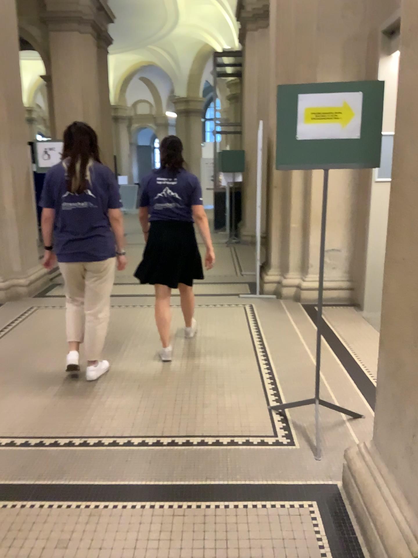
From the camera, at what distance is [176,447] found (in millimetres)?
2461

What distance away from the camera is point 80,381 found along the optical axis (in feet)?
10.6

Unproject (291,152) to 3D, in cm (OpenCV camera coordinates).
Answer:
(42, -60, 233)

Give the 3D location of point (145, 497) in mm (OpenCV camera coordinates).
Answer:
(-275, 990, 2070)

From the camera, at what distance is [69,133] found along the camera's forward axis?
2.94 m

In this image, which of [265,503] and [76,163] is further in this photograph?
[76,163]

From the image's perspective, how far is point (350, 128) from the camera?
89.1 inches

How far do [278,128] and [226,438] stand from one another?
64.5 inches

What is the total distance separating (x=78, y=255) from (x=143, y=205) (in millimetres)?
723

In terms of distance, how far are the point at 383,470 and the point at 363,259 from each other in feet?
11.0

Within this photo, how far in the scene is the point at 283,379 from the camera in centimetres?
322

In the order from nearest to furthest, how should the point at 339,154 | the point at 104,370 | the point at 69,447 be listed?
the point at 339,154 → the point at 69,447 → the point at 104,370

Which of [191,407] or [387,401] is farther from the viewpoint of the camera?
[191,407]

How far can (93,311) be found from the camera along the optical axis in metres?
3.30

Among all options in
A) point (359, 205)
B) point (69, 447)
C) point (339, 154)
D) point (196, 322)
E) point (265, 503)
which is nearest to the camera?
point (265, 503)

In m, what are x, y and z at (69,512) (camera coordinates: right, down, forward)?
(-0.59, 1.01, 1.98)

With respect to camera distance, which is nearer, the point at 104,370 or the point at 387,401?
the point at 387,401

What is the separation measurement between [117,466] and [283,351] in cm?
180

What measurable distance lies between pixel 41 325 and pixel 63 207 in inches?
68.2

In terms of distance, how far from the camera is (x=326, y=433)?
2490 millimetres

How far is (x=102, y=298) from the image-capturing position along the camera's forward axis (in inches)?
132

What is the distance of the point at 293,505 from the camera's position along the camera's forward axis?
201cm

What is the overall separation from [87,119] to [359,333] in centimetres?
287
